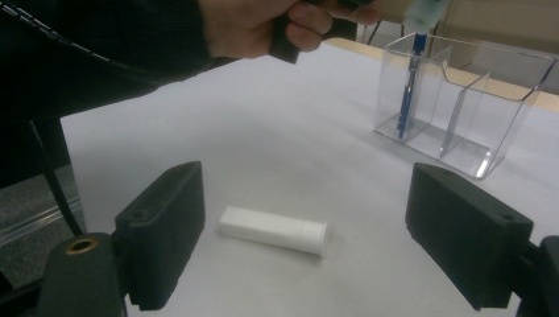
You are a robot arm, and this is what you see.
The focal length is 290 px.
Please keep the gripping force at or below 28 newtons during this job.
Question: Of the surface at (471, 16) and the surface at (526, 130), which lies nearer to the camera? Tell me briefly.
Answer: Looks like the surface at (526, 130).

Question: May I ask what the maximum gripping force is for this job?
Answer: 28 newtons.

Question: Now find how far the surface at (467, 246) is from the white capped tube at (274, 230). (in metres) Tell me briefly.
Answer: I'd say 0.164 m.

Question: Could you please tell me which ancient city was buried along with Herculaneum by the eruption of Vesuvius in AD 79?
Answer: Pompeii was buried by the eruption of Vesuvius in AD 79.

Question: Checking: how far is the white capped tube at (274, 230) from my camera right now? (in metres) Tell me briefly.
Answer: Its depth is about 0.226 m.

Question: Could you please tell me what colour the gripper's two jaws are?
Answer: The gripper's jaws are dark grey.

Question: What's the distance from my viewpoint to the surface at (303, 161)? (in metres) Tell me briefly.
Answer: 0.318 m or so.

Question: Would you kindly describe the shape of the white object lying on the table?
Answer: It is long and narrow, like a small tube.

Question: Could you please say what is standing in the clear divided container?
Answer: A slim blue pen-like object is standing in the clear container.

